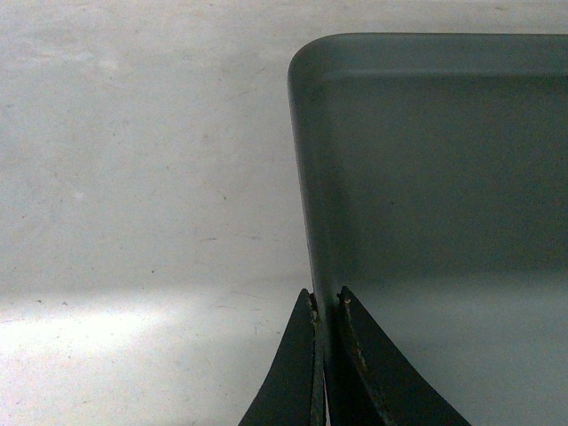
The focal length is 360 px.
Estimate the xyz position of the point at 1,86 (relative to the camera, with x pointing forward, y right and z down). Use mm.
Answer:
(171, -139, -63)

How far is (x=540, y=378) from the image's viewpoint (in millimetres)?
97

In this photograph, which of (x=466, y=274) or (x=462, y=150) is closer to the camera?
(x=466, y=274)

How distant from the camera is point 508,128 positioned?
159 millimetres

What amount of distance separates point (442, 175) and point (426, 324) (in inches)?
2.46

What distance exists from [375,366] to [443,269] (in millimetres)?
57

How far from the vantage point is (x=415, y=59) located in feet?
0.562

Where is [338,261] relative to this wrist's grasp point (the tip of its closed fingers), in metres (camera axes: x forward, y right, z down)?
(0.015, 0.006, -0.009)

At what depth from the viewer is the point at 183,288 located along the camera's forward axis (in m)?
0.117

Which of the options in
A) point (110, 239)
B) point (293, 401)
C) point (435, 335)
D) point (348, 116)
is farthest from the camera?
point (348, 116)

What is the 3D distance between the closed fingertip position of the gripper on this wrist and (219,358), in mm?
36

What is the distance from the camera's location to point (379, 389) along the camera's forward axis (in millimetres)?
65

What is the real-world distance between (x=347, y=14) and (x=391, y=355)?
20.3 cm

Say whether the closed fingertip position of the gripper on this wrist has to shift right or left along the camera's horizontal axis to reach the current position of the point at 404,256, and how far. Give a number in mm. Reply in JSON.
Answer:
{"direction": "right", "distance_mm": 28}

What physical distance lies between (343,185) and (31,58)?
0.174m

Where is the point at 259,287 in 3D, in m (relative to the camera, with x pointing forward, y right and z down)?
(0.117, -0.010, 0.022)

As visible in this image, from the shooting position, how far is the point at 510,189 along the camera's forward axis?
0.138 metres

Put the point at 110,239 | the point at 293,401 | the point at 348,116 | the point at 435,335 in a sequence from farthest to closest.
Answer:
the point at 348,116 → the point at 110,239 → the point at 435,335 → the point at 293,401

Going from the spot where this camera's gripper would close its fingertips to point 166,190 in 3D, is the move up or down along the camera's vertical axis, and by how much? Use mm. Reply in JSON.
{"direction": "up", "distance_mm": 34}

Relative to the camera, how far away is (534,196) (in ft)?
0.448

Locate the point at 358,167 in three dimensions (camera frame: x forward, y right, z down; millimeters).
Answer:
(140, 26, -20)

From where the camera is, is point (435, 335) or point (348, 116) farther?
point (348, 116)

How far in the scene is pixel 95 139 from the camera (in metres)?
0.154

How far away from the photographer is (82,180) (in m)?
0.142

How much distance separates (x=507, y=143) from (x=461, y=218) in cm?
5.3

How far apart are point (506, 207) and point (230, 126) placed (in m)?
0.118

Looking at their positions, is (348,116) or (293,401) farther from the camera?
(348,116)
